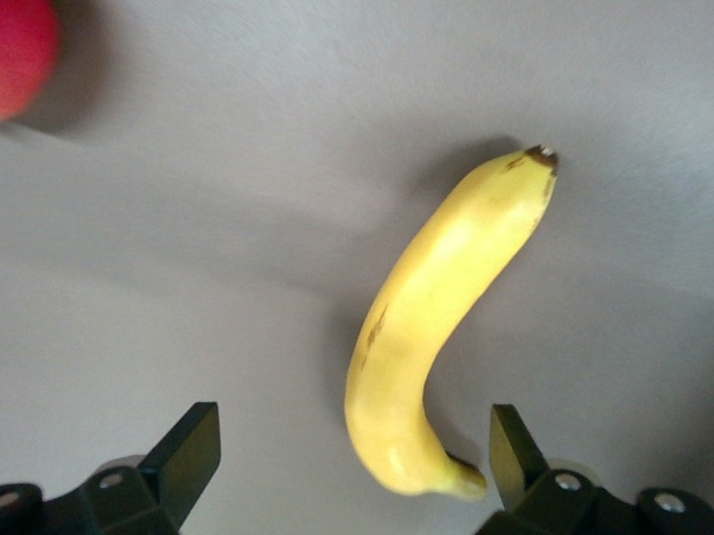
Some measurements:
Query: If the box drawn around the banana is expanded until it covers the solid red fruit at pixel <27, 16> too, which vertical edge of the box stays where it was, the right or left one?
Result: right
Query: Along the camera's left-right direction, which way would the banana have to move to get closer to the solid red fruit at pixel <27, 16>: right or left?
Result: left
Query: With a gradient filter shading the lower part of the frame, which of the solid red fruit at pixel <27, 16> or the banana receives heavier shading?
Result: the banana
